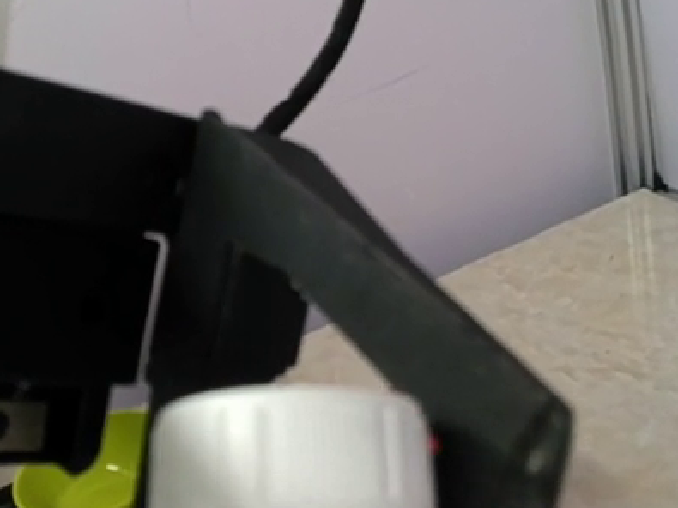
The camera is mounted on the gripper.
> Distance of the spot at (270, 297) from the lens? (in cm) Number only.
13.6
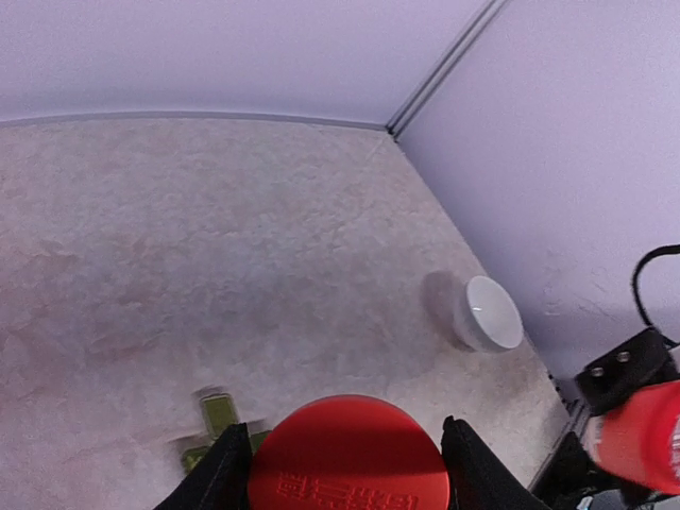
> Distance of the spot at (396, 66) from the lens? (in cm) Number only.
68.7
